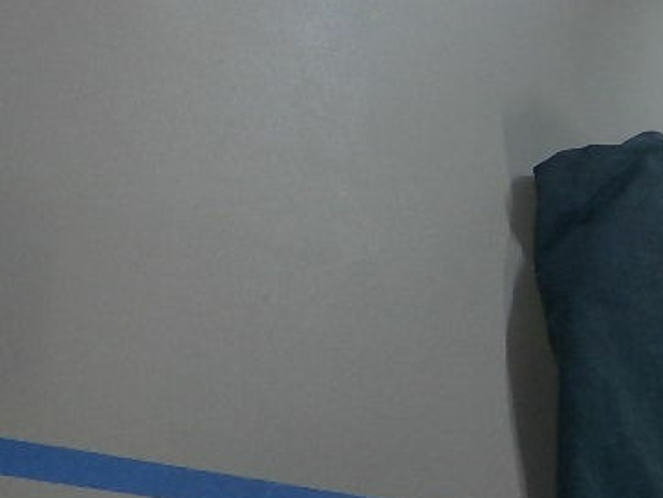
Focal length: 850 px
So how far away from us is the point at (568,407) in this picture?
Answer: 0.343 meters
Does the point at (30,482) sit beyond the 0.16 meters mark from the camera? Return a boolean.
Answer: True
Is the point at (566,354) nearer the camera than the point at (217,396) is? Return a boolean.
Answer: False
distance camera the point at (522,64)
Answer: 0.399 meters
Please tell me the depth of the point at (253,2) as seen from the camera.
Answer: 0.330 meters
